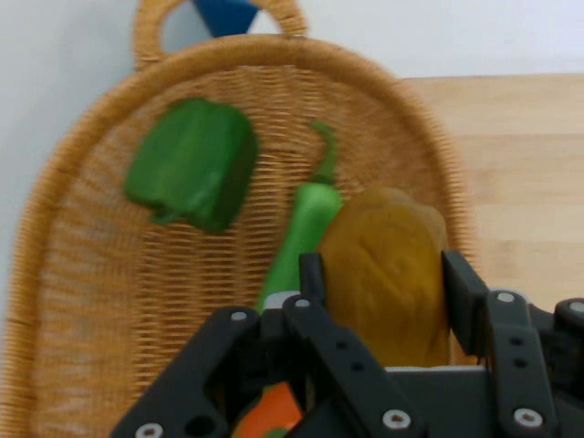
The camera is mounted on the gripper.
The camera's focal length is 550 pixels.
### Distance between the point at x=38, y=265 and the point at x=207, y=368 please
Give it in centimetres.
25.6

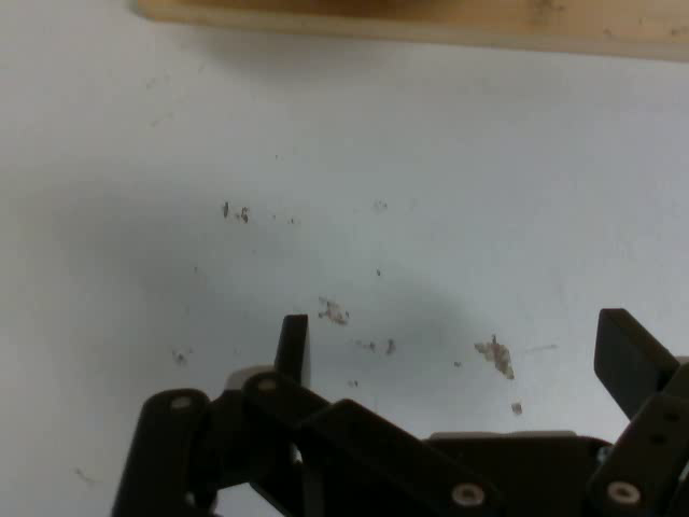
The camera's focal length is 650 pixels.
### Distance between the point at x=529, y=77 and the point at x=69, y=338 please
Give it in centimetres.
23.6

